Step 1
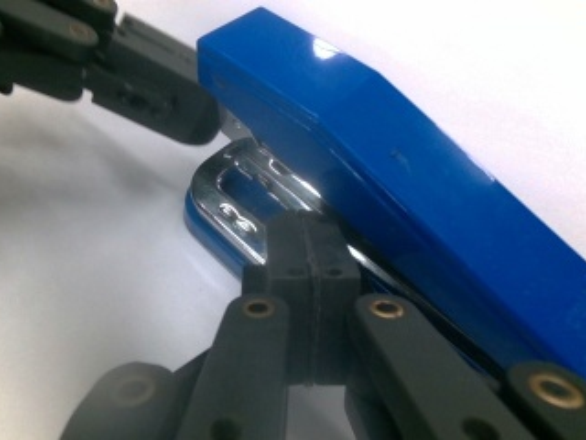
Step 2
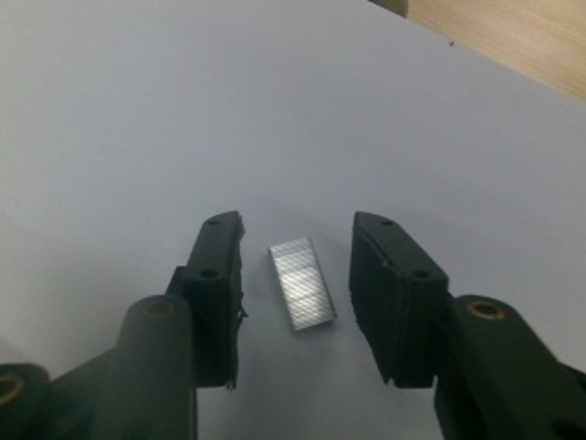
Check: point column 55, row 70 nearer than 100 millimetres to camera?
No.
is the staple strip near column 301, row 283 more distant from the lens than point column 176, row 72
No.
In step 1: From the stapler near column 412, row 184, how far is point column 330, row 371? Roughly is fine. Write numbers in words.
Thirty-nine millimetres.
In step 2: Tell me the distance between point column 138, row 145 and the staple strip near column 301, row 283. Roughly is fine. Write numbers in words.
Sixty-eight millimetres.
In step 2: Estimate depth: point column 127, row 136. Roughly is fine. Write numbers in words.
One hundred twenty-six millimetres.
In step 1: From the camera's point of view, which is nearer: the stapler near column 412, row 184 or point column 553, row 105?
The stapler near column 412, row 184.
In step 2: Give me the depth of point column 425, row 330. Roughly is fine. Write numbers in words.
Seventy-two millimetres.
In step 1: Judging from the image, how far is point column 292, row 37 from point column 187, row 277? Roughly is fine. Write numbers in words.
Seventy-five millimetres.
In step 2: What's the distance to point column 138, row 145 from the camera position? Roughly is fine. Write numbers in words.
One hundred twenty-five millimetres.
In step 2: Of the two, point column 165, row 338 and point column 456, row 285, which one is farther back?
Point column 456, row 285.
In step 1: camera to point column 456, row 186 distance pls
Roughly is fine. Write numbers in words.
Eighty-three millimetres.
